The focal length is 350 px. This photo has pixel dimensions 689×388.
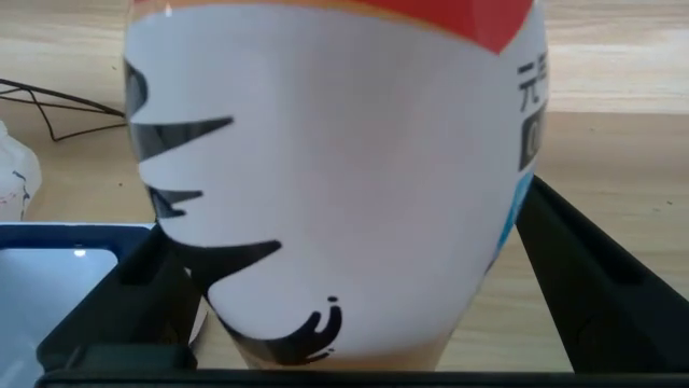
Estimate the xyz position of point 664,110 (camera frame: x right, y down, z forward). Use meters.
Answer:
(0.342, -0.091, 0.373)

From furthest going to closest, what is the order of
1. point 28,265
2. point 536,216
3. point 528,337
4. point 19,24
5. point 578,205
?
point 19,24 > point 578,205 > point 528,337 > point 28,265 > point 536,216

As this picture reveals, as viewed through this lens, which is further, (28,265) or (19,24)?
(19,24)

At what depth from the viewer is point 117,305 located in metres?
0.071

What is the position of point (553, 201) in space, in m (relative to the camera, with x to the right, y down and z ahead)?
(0.060, 0.001, 0.100)

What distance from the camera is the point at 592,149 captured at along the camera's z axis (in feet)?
1.072

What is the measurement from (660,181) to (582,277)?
29.3cm

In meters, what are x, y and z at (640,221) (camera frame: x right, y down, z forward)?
(0.218, 0.018, 0.257)

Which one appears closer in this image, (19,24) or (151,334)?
(151,334)

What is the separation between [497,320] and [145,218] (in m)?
0.259

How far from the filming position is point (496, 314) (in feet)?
0.663

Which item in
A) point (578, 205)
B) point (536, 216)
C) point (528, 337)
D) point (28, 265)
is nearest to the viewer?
point (536, 216)

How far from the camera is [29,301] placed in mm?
141

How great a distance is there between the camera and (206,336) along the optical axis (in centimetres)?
19.4

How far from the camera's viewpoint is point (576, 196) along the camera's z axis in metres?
0.278

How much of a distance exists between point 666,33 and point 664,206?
0.181 m

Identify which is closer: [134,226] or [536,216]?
[536,216]

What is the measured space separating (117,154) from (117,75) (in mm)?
153

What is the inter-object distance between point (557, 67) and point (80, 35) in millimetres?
536

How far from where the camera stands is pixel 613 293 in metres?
0.075

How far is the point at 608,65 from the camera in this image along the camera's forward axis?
0.355 meters

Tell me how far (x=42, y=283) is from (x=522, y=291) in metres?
0.242

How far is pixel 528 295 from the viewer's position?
21.1cm
